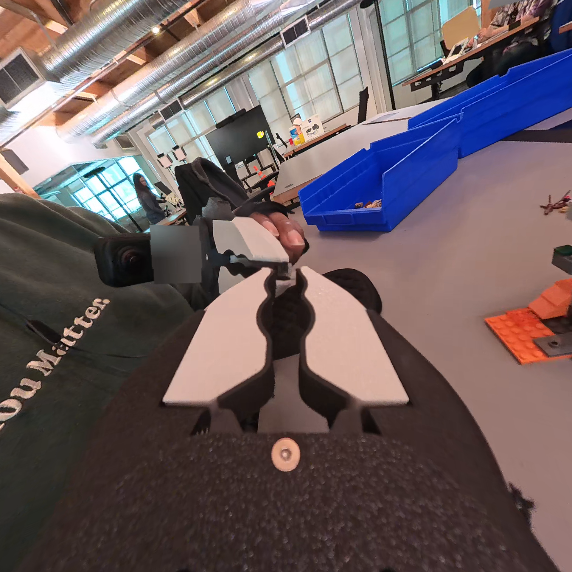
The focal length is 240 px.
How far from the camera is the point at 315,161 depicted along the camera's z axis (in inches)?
44.24

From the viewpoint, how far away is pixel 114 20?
2.595 m

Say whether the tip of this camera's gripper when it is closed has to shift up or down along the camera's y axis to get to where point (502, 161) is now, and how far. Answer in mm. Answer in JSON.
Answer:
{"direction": "up", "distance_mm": 232}

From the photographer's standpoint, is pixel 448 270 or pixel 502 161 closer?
pixel 448 270

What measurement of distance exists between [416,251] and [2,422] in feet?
1.426

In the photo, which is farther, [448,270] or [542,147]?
[542,147]

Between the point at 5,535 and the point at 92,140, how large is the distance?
22.329 ft

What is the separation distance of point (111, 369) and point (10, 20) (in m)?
4.888

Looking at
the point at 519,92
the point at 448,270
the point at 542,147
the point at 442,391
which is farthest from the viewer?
the point at 519,92

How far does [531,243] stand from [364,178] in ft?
1.418

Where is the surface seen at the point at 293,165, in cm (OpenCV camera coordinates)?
(4.2, -66.5, 132.4)

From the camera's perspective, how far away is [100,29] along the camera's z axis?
262.1 cm

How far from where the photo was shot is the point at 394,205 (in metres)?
0.407

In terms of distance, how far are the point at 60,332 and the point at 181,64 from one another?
5.938m

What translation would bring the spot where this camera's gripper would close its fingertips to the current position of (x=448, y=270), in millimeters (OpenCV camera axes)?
(197, -9, 147)

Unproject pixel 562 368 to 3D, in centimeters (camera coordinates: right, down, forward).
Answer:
(19.5, 5.8, 16.9)

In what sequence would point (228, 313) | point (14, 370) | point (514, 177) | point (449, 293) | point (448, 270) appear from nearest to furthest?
point (228, 313), point (14, 370), point (449, 293), point (448, 270), point (514, 177)

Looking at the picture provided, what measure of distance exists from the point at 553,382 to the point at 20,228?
470 millimetres

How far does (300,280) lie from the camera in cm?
12.0

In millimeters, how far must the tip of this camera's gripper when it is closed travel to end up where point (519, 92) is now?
705

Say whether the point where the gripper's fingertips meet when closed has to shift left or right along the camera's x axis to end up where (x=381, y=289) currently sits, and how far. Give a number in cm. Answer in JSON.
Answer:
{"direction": "right", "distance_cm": 12.5}

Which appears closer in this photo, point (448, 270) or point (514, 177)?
point (448, 270)

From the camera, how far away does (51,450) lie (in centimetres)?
15.3

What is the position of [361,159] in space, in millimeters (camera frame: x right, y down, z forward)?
(194, -324, 617)

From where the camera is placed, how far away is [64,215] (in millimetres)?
285

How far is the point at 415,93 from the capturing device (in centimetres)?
476.8

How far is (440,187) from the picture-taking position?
483 millimetres
